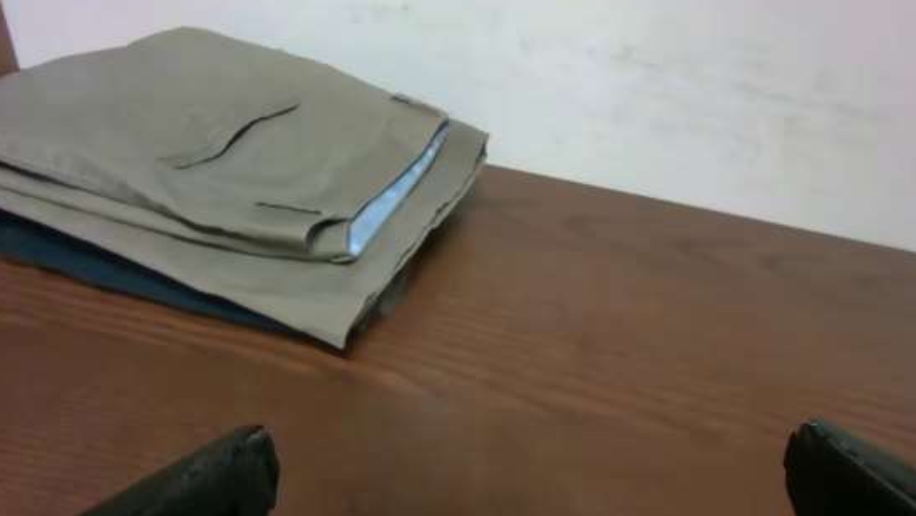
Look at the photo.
gap between jaw tips and the navy garment at x=29, y=242 in centimeters?
=> 38.0 centimetres.
